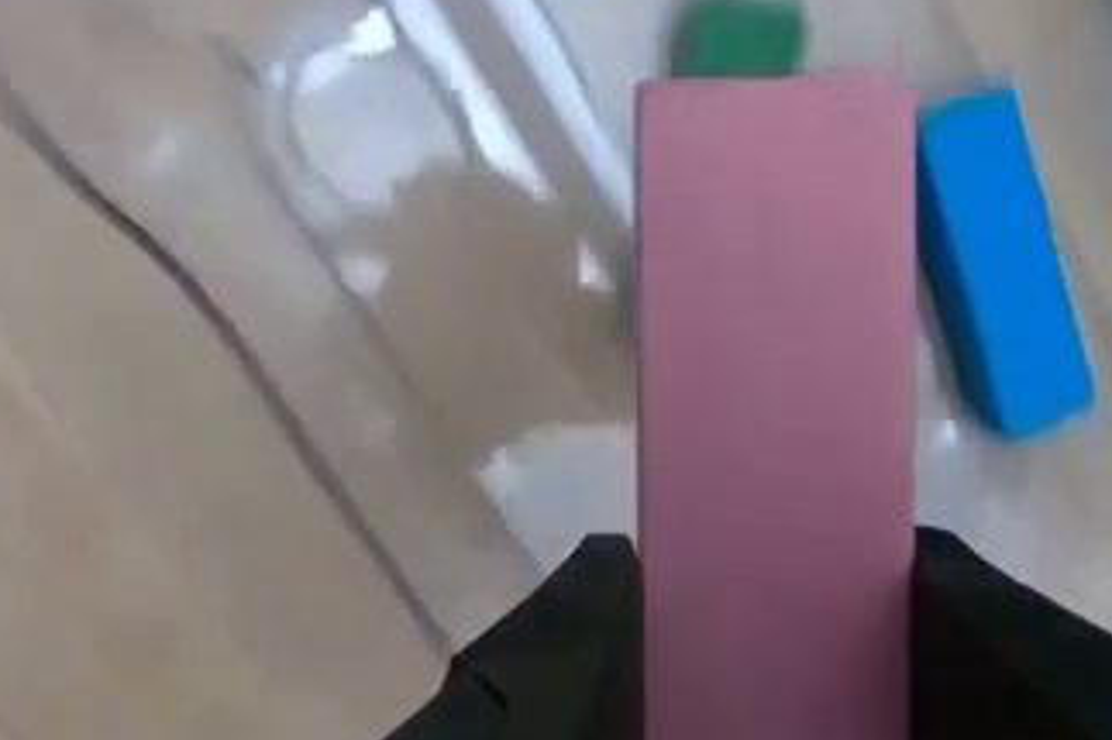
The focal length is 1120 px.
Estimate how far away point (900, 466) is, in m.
0.09
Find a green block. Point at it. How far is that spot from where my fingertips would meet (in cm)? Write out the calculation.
Where the fingertips would meet: at (789, 574), depth ≈ 10.9 cm
Green block: at (741, 29), depth ≈ 22.2 cm
Forward = object depth - fingertip depth = 22.2 - 10.9 = 11.3 cm
Right of the fingertips ≈ 0.2 cm
Down from the fingertips ≈ -8.9 cm
Straight-line distance = sqrt(forward^2 + right^2 + down^2) = sqrt(11.3^2 + 0.2^2 + (-8.9)^2) = 14.4 cm
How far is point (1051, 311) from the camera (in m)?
0.24
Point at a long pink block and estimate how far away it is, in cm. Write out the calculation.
Position in the image: (776, 452)
Edge pixels: (638, 500), (913, 496)
Span in pixels = sqrt((913 - 638)^2 + (500 - 496)^2) = 275 px
Physical span ≈ 2.3 cm
Depth = focal length * physical span / span in pixels = 1120 * 2.3 / 275 = 9.4 cm
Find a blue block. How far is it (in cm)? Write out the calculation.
Position in the image: (1000, 259)
Edge pixels: (947, 101), (1038, 433)
Span in pixels = sqrt((1038 - 947)^2 + (433 - 101)^2) = 344 px
Physical span ≈ 7.5 cm
Depth = focal length * physical span / span in pixels = 1120 * 7.5 / 344 = 24.4 cm
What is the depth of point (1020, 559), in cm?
27.2
